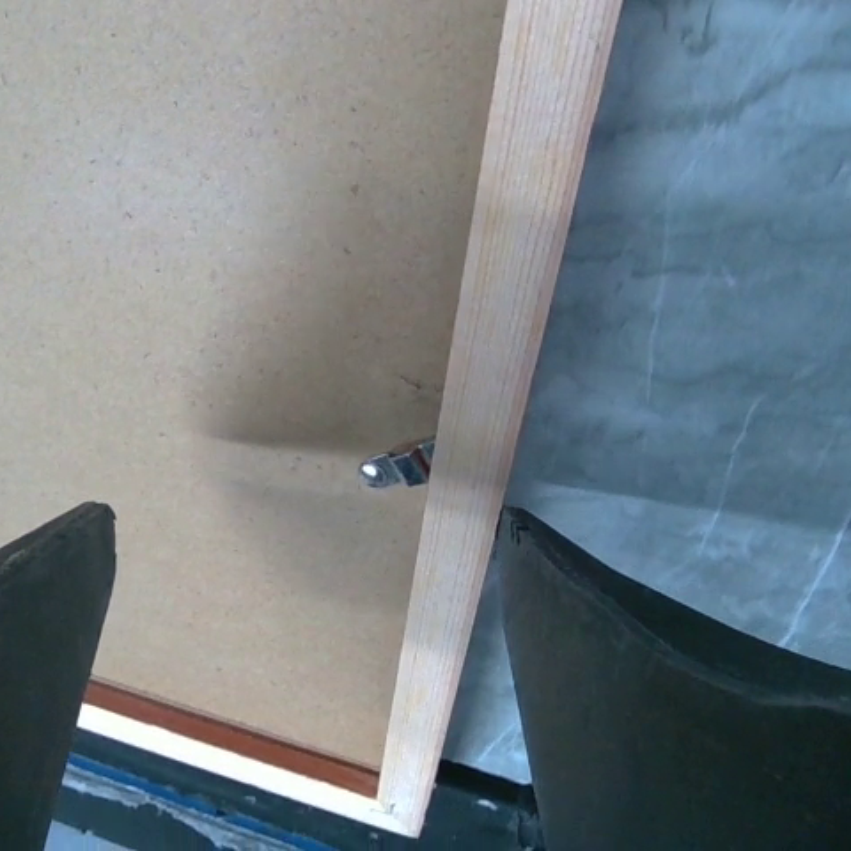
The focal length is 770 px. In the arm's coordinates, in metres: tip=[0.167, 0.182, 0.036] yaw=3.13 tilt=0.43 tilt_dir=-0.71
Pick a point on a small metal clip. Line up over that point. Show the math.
Small metal clip: at (396, 468)
Where the gripper would land: (340, 448)
Offset right in the picture ≈ 0.013 m
Offset up in the picture ≈ 0.000 m
Picture right, in the arm's axes = (cos(yaw), sin(yaw)) = (cos(3.13), sin(3.13)) = (-1.000, 0.012)
Picture up, in the arm's axes = (-sin(yaw), cos(yaw)) = (-0.012, -1.000)
Move = offset right × picture right + offset up × picture up = 0.013 × (-1.000, 0.012) + 0.000 × (-0.012, -1.000) = (-0.013, 0.000) m
Target = tip + move = (0.167, 0.182) + (-0.013, 0.000) = (0.154, 0.182) m
Distance to move = √((-0.013)² + 0.000²) = 0.013 m
Already lined up (within 0.02 m)? 0.013 < 0.02, so yes
